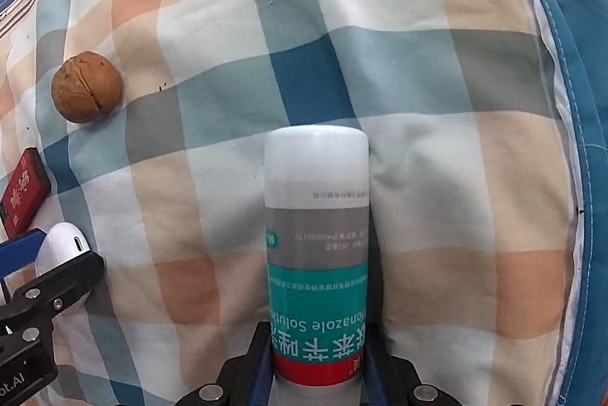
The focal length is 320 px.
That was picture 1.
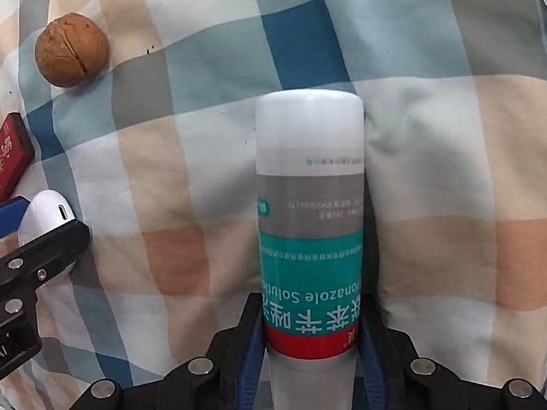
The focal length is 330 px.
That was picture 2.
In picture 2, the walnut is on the left.
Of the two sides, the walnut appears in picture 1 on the left.
